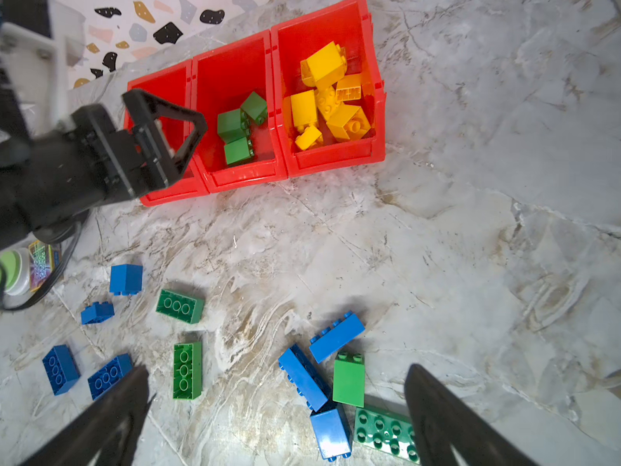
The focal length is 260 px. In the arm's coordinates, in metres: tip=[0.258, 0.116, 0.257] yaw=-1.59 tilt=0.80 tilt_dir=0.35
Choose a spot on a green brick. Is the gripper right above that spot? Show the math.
Green brick: pixel (188, 353)
Spot straight below the gripper: (341, 330)
Gap right in the image ≈ -0.205 m
Gap up in the image ≈ -0.034 m
Image right, in the arm's axes = (cos(yaw), sin(yaw)) = (cos(-1.59), sin(-1.59)) = (-0.019, -1.000)
Image up, in the arm's axes = (-sin(yaw), cos(yaw)) = (1.000, -0.019)
Move = gap right * image right + gap up * image up = -0.205 * (-0.019, -1.000) + (-0.034) * (1.000, -0.019) = (-0.030, 0.206) m
Target = tip + move = (0.258, 0.116) + (-0.030, 0.206) = (0.228, 0.322) m
Distance to move = sqrt((-0.030)^2 + 0.206^2) = 0.208 m
Lined up (within 0.02 m)? 0.208 >= 0.02, so no
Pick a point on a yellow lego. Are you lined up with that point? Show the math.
Yellow lego: pixel (349, 125)
Spot straight below the gripper: (341, 330)
Gap right in the image ≈ 0.027 m
Gap up in the image ≈ 0.226 m
Image right, in the arm's axes = (cos(yaw), sin(yaw)) = (cos(-1.59), sin(-1.59)) = (-0.019, -1.000)
Image up, in the arm's axes = (-sin(yaw), cos(yaw)) = (1.000, -0.019)
Move = gap right * image right + gap up * image up = 0.027 * (-0.019, -1.000) + 0.226 * (1.000, -0.019) = (0.225, -0.031) m
Target = tip + move = (0.258, 0.116) + (0.225, -0.031) = (0.483, 0.085) m
Distance to move = sqrt(0.225^2 + (-0.031)^2) = 0.227 m
Lined up (within 0.02 m)? 0.227 >= 0.02, so no
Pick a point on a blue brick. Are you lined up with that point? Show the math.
Blue brick: pixel (294, 363)
Spot straight below the gripper: (341, 330)
Gap right in the image ≈ -0.053 m
Gap up in the image ≈ -0.034 m
Image right, in the arm's axes = (cos(yaw), sin(yaw)) = (cos(-1.59), sin(-1.59)) = (-0.019, -1.000)
Image up, in the arm's axes = (-sin(yaw), cos(yaw)) = (1.000, -0.019)
Move = gap right * image right + gap up * image up = -0.053 * (-0.019, -1.000) + (-0.034) * (1.000, -0.019) = (-0.033, 0.054) m
Target = tip + move = (0.258, 0.116) + (-0.033, 0.054) = (0.225, 0.170) m
Distance to move = sqrt((-0.033)^2 + 0.054^2) = 0.063 m
Lined up (within 0.02 m)? 0.063 >= 0.02, so no
